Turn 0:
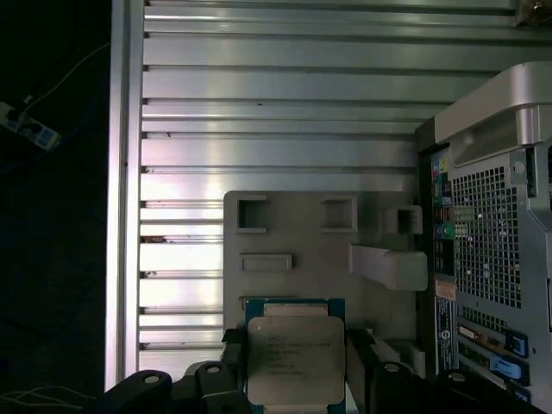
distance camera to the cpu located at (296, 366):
14.3 centimeters
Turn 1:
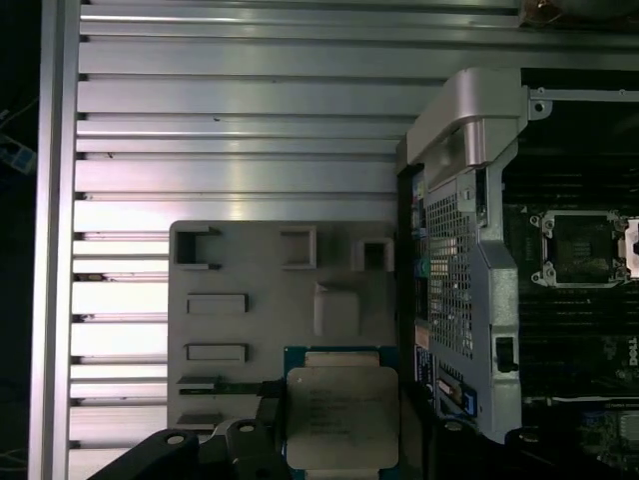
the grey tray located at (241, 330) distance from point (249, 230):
9.6 centimeters
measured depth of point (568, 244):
38.1 centimeters
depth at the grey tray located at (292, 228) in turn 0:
38.5 centimeters
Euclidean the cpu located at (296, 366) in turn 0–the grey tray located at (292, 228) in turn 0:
24.6 centimeters
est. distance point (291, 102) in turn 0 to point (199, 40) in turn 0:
12.9 centimeters
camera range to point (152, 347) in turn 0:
38.1 centimeters
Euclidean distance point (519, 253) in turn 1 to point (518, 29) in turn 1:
24.0 centimeters
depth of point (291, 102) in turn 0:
40.1 centimeters
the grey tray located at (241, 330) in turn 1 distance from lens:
37.6 centimeters
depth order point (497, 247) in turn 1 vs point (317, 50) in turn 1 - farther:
point (317, 50) in turn 1
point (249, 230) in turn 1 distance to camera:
38.2 centimeters
